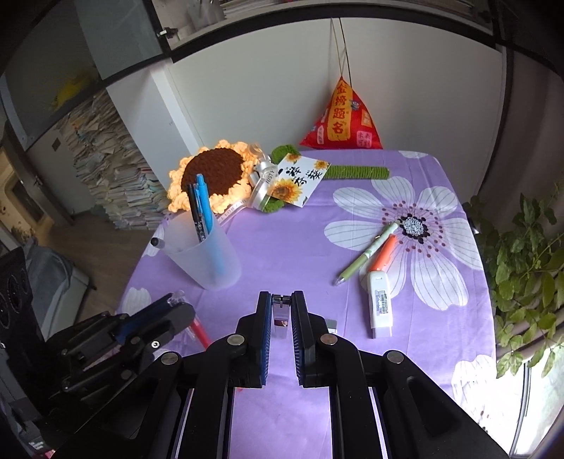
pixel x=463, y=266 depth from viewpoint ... 219 millimetres
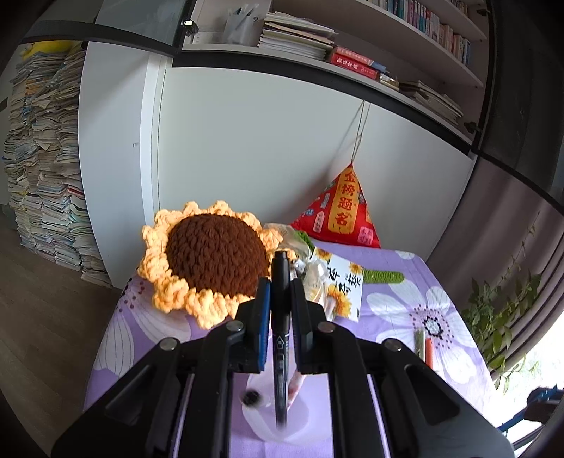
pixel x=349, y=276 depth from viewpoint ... 315 millimetres
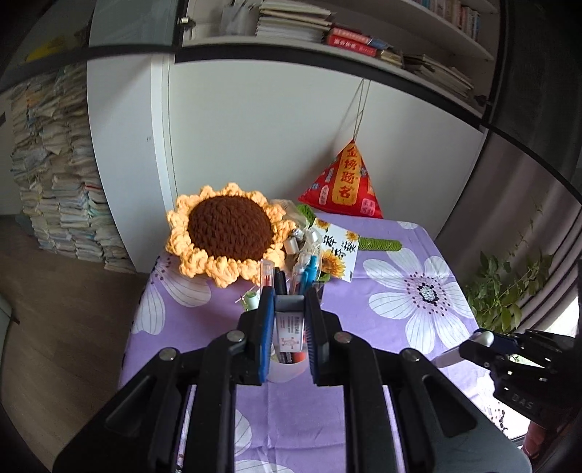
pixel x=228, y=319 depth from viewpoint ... 278 millimetres
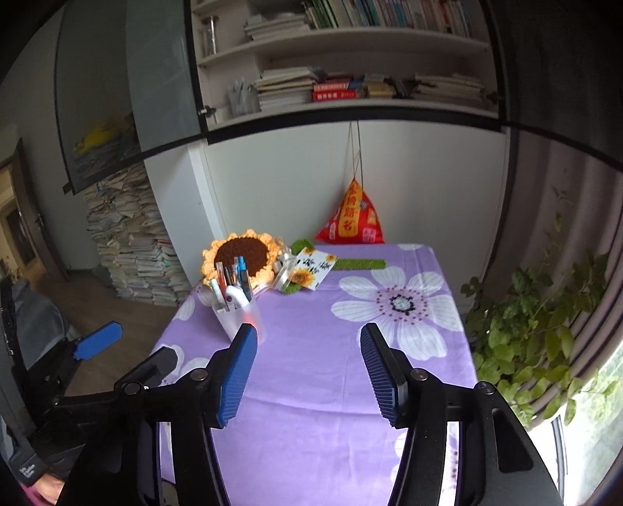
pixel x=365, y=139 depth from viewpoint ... 639 millimetres
